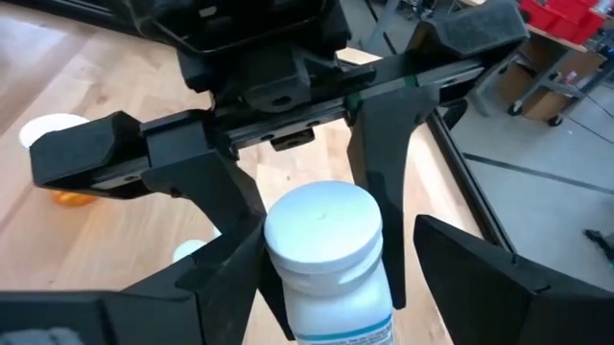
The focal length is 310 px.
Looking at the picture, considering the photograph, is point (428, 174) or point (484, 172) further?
point (484, 172)

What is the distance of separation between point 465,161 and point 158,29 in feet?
1.60

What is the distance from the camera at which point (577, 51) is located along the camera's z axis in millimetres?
2587

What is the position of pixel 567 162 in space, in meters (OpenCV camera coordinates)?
(2.279, -0.106, 2.708)

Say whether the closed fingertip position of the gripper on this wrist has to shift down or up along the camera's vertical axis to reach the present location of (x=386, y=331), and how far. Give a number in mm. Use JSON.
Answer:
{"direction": "down", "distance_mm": 34}

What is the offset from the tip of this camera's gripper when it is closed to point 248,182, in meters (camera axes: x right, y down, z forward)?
(-0.035, -0.015, 0.020)

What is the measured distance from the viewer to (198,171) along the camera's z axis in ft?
0.35

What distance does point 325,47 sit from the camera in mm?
108

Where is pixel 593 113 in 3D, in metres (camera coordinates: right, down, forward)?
(3.417, -0.732, 3.694)

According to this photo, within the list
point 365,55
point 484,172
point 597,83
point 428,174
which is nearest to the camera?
point 428,174

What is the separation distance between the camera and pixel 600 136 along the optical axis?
3.39m

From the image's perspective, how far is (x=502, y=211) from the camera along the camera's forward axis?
1.92m

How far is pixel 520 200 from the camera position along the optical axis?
2068mm

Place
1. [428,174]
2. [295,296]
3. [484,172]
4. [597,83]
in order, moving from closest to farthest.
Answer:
[295,296]
[428,174]
[484,172]
[597,83]

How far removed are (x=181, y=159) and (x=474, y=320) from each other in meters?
0.10

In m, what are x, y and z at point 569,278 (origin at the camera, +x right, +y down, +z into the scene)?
(0.054, 0.021, 0.063)

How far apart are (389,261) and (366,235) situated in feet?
0.10

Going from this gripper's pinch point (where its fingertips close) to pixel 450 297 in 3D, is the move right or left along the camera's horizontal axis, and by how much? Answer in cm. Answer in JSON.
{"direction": "right", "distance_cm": 2.8}

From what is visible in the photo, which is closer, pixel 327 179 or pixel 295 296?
pixel 295 296

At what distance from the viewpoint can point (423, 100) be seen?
11.0cm

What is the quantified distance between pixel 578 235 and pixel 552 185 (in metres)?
0.46

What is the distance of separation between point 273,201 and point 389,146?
229mm

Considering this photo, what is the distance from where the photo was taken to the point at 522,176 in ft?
7.49

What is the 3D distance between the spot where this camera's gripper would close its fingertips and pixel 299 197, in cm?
1.7

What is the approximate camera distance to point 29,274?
217 millimetres

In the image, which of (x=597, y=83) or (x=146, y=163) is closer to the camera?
(x=146, y=163)

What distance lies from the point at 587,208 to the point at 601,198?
0.31 meters
